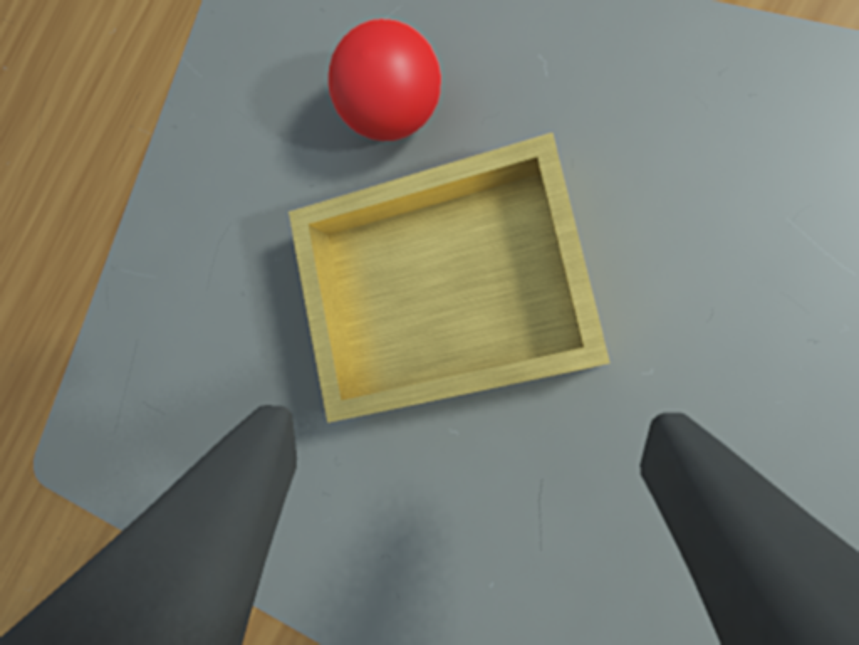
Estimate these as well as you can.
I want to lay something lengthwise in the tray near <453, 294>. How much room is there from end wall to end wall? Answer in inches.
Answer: 3in.
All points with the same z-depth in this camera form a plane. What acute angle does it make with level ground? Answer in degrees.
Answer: 15°.
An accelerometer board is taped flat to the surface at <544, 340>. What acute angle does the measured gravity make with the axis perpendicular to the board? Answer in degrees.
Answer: 0°.
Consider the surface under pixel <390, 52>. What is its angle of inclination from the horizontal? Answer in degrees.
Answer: 23°.
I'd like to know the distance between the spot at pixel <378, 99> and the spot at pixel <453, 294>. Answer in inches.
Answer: 3in.
